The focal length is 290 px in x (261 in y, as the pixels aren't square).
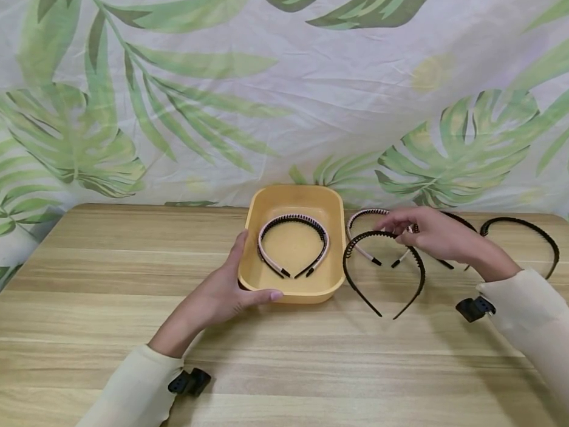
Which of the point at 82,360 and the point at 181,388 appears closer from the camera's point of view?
the point at 181,388

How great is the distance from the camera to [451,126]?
1.454 feet

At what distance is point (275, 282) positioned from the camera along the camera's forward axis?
1.563 feet

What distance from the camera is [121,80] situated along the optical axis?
39.9cm

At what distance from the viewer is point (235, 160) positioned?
0.502 metres

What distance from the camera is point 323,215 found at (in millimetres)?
570

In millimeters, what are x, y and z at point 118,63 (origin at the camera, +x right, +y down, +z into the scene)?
(-207, -208, 383)

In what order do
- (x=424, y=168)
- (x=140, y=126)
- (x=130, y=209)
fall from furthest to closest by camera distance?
1. (x=130, y=209)
2. (x=424, y=168)
3. (x=140, y=126)

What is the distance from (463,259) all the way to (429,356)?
0.172 metres

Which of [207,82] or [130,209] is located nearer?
[207,82]

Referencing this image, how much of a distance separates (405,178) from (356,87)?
0.739ft

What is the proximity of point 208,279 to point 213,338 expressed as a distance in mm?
107

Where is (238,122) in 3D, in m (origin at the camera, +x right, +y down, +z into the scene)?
(-0.068, -0.150, 0.444)

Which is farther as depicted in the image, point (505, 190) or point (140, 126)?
point (505, 190)

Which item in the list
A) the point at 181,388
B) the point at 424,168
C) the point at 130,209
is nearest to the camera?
the point at 181,388

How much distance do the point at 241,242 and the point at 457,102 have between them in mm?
387

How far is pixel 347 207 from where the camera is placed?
1.927ft

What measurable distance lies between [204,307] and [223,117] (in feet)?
0.965

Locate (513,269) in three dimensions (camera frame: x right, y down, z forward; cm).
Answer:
(25.4, 7.0, 31.3)

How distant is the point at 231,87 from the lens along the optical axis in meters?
0.404

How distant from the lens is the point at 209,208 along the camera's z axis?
0.613 m

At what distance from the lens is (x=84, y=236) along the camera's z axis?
57.5cm

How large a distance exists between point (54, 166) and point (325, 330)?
0.530 meters
